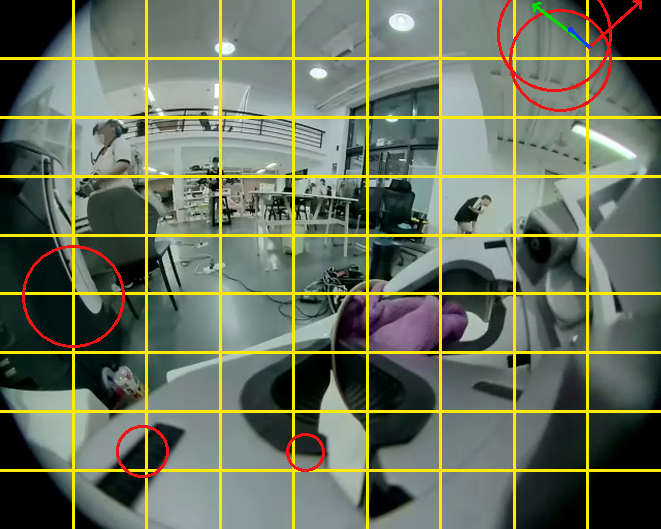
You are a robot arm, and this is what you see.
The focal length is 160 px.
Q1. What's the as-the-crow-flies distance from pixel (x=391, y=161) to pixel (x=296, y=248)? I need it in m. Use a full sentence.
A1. As the crow flies, pixel (x=391, y=161) to pixel (x=296, y=248) is 3.91 meters.

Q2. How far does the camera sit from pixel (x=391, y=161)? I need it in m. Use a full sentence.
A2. The distance between the lens and pixel (x=391, y=161) is 3.76 meters.

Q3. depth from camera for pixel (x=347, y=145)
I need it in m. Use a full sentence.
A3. The camera sees pixel (x=347, y=145) at a depth of 4.66 meters.

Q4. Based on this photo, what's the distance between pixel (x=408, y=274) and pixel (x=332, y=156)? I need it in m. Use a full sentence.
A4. Taking depth into account, pixel (x=408, y=274) and pixel (x=332, y=156) are 6.08 meters apart.

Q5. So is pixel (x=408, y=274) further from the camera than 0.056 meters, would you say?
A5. yes

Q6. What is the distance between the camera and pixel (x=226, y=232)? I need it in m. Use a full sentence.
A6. Relative to the camera, pixel (x=226, y=232) sits at a depth of 2.42 meters.

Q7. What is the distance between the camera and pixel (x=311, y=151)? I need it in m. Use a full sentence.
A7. From where the picture was taken, pixel (x=311, y=151) is about 4.82 meters away.

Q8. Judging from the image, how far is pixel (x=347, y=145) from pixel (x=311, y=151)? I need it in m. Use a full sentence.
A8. The direct distance between pixel (x=347, y=145) and pixel (x=311, y=151) works out to 1.29 meters.

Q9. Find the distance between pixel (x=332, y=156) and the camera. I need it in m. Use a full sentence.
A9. The depth of pixel (x=332, y=156) is 4.90 meters.

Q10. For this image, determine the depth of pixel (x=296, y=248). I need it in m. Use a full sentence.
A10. Along the camera's viewing axis, pixel (x=296, y=248) is 1.81 meters out.

